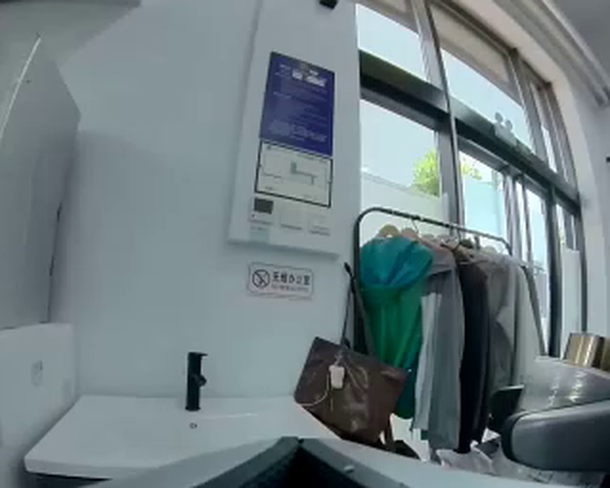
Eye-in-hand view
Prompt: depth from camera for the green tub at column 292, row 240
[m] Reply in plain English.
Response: The camera can't see the green tub from here.

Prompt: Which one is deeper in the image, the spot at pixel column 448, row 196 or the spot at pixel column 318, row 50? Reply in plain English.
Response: The spot at pixel column 448, row 196 is further away.

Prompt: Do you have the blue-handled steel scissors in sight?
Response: no

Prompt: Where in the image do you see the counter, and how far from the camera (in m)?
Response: column 127, row 435, 0.498 m

